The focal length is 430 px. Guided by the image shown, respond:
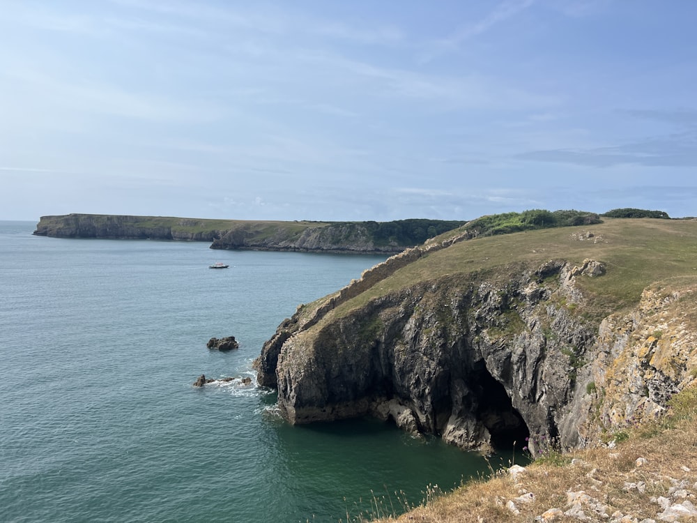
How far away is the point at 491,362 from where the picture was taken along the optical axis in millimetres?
41906

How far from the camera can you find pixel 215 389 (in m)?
53.6

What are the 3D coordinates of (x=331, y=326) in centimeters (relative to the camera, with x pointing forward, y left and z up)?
(4950, 196, -746)

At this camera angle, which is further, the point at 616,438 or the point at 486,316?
the point at 486,316

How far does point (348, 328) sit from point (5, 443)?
33968 millimetres

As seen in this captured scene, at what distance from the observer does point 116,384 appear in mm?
52750

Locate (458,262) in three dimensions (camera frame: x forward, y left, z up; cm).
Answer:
(5484, -1393, -13)

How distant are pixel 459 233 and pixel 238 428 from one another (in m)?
50.7

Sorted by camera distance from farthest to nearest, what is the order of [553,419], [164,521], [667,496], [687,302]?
[553,419], [164,521], [687,302], [667,496]

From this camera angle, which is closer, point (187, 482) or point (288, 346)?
point (187, 482)

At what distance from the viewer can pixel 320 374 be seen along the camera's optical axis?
46.6 m

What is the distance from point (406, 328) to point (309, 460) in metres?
16.8

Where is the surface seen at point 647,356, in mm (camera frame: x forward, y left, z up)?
(22359, -15482, -4920)

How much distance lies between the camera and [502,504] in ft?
39.4

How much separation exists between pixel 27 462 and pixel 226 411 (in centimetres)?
1764

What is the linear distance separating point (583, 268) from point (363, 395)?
2612 cm

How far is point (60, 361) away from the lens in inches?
2335

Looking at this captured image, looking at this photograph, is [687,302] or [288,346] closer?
[687,302]

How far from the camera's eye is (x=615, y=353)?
1104 inches

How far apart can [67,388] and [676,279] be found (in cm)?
6162

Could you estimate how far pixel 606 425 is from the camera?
2375 cm

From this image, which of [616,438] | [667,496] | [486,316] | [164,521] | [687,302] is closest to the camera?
[667,496]

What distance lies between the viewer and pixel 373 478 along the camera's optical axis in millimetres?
35375
